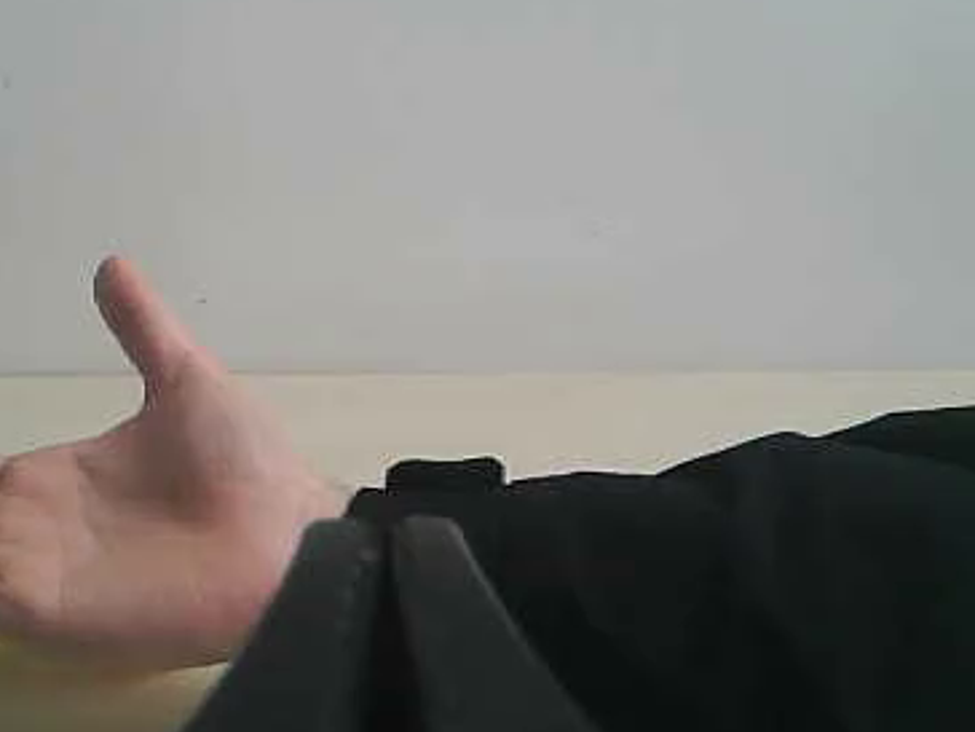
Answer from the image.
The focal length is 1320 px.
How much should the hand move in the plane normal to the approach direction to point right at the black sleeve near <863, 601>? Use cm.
Right by 10.8 centimeters, down by 9.8 centimeters
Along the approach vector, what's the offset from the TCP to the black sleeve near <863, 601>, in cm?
~13.9 centimeters
